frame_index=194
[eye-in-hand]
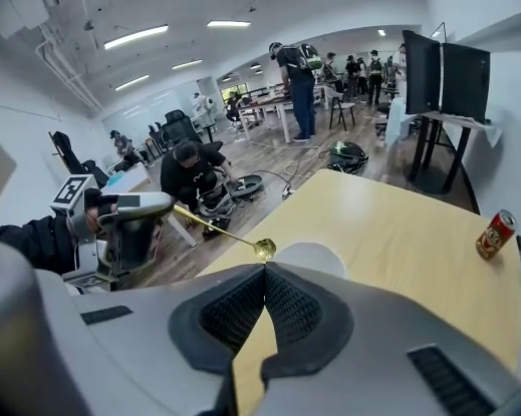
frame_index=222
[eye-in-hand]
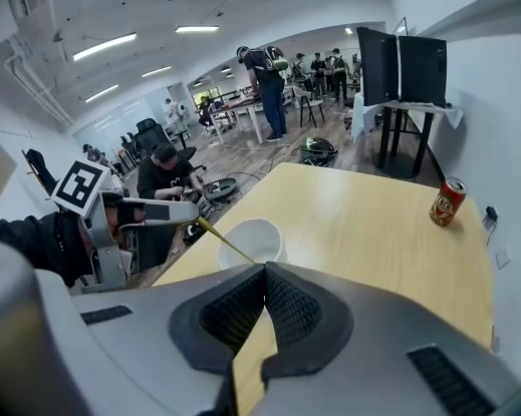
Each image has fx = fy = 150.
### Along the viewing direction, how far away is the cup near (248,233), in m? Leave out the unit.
0.26

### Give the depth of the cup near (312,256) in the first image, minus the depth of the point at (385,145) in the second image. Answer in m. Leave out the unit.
-0.92

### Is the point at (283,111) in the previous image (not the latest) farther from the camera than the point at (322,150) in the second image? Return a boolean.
True

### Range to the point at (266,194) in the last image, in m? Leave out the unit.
0.43

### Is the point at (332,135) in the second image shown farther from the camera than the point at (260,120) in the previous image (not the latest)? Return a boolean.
False

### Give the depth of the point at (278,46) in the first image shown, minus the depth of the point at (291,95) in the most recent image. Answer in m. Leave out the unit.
-3.14

